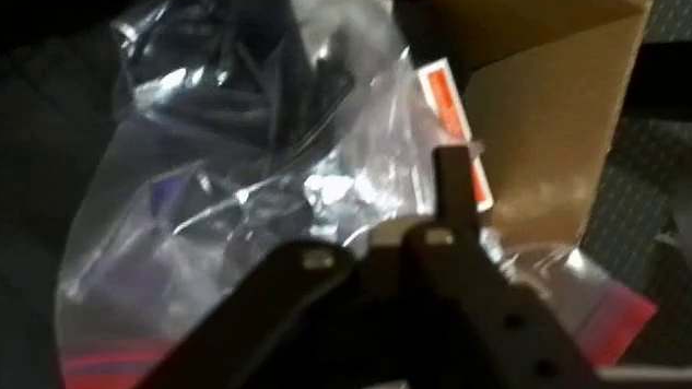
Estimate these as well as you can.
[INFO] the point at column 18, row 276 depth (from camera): 35.0 cm.
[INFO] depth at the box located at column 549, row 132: 44.7 cm.
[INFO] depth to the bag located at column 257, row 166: 36.7 cm.
